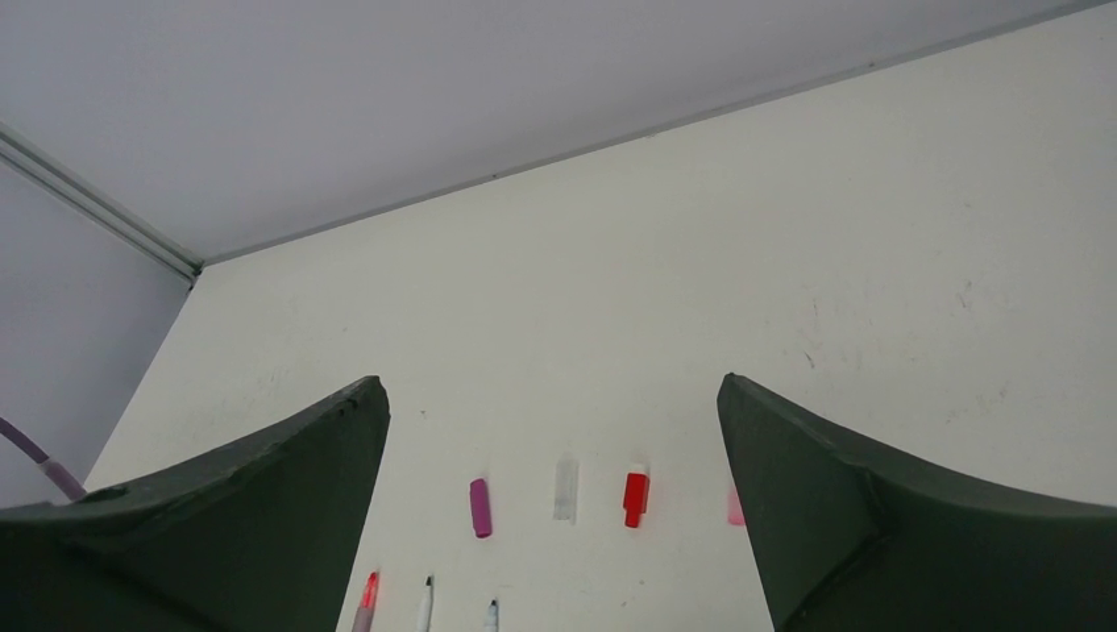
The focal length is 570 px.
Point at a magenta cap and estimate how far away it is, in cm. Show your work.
Position in the image: (478, 487)
Endpoints: (477, 480), (483, 537)
Size in pixels = √((483 − 477)² + (537 − 480)²) = 57 px
True size ≈ 4.2 cm
Depth = focal length × true size / size in pixels = 570 × 4.2 / 57 = 42.0 cm
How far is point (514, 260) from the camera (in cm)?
56.7
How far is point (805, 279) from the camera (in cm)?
42.0
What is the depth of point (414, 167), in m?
0.674
